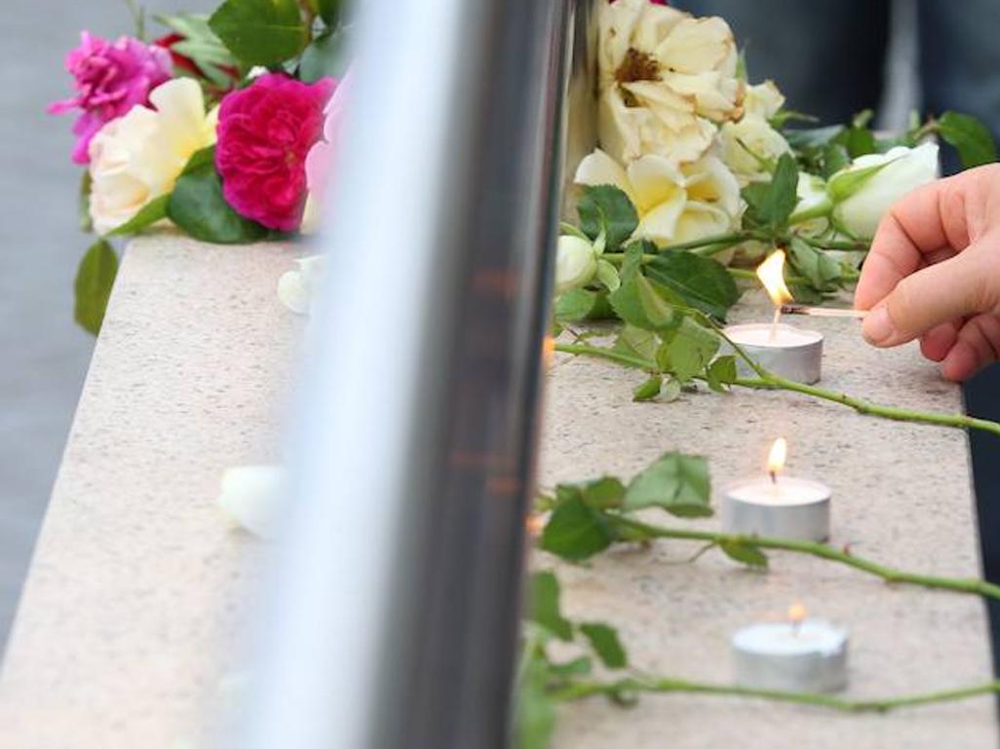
The distance between the lens and the lit tealight candle located at (779, 334) is 1.26 m.
The estimated width of the lit tealight candle located at (779, 334) is 0.03 m.
In the depth comparison of the aluminum candle holder located at (777, 508) and the match stick, the closer one is the aluminum candle holder.
